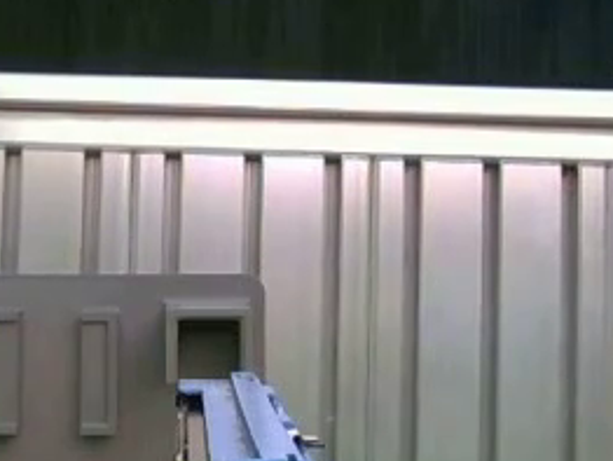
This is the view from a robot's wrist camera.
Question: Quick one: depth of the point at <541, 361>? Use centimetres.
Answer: Approx. 47.8 centimetres

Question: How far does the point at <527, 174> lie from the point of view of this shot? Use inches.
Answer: Approx. 18.9 inches

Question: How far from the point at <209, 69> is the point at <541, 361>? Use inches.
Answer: Approx. 34.7 inches

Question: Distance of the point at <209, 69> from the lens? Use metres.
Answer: Approx. 1.272 metres

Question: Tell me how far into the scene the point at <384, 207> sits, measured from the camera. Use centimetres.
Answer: Approx. 46.9 centimetres

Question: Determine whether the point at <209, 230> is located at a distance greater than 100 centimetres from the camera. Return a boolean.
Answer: False

